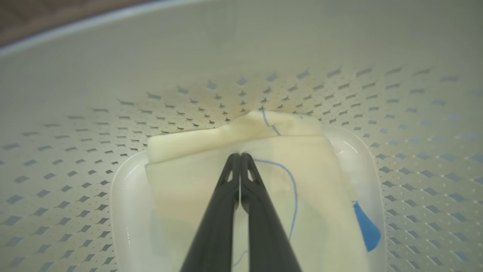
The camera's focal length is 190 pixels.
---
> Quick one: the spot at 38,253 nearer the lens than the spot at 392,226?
yep
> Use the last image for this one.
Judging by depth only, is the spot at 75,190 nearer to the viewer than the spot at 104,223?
yep
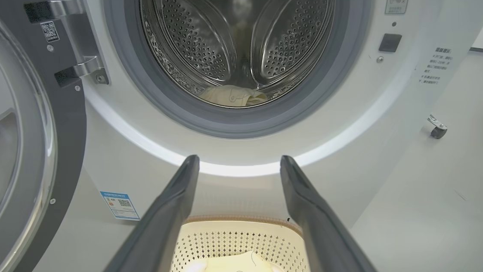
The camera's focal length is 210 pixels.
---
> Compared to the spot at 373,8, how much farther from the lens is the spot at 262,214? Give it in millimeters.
It's 227 millimeters farther away.
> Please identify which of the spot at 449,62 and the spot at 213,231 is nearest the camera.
The spot at 449,62, I think.
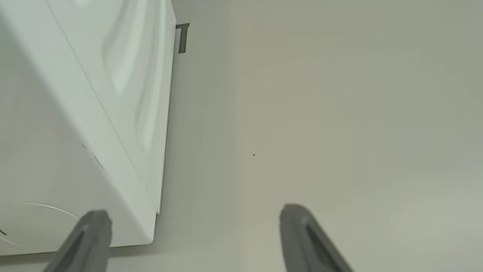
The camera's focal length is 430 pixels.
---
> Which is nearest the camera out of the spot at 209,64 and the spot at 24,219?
the spot at 24,219
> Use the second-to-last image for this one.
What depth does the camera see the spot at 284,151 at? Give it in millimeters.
About 374 millimeters from the camera.
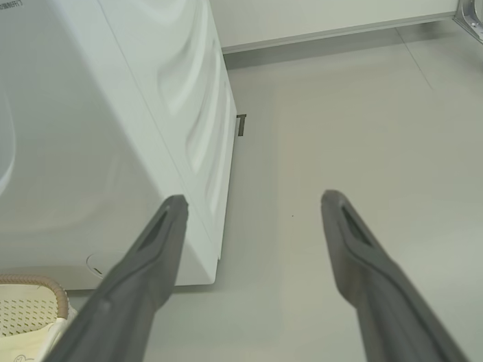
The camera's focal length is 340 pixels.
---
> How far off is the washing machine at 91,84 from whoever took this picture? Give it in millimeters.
It's about 249 millimeters away.
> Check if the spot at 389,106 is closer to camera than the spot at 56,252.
nope
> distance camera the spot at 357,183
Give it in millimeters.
I'd estimate 580 millimeters.
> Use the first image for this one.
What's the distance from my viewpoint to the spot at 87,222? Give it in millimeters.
About 158 millimeters.
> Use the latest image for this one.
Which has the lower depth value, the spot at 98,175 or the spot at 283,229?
The spot at 98,175, by the look of it.
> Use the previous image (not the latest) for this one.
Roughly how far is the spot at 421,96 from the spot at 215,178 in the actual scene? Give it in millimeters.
277 millimeters
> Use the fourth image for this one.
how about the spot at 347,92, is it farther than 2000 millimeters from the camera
nope
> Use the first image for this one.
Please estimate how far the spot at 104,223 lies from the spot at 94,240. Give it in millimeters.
Estimated: 16 millimeters.
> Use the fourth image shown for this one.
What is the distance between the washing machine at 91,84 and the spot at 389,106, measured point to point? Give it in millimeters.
~608 millimeters
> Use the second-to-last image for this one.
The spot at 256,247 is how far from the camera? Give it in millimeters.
It's roughly 460 millimeters from the lens.
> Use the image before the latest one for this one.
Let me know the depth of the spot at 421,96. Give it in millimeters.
Estimated at 563 millimeters.
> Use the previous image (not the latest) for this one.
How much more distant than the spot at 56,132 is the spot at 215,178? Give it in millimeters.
220 millimeters behind.
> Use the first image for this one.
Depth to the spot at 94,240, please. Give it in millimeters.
It's 161 millimeters away.
